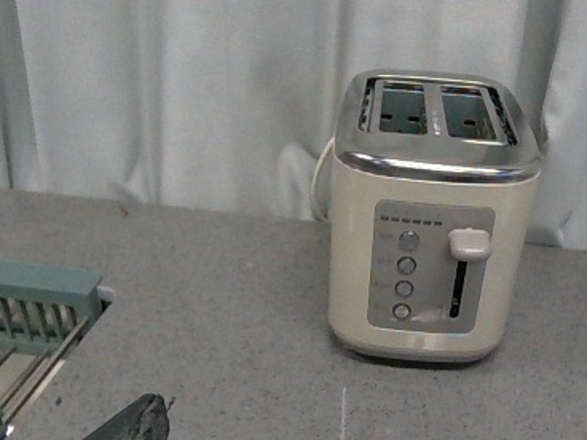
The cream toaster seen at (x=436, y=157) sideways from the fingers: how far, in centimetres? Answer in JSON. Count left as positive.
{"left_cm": -3.8}
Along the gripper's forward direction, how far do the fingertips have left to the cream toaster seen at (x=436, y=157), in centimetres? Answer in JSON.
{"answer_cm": 34.9}
